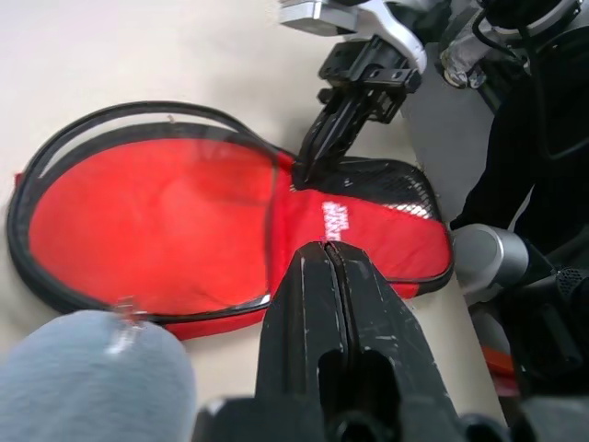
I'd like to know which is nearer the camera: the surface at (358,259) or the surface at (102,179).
The surface at (358,259), I think.
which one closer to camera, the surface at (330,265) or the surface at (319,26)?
The surface at (330,265) is in front.
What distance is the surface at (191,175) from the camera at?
Approximately 266 millimetres.
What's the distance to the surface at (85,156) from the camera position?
Roughly 253 millimetres from the viewpoint.
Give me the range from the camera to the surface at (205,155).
I'd say 280 millimetres.
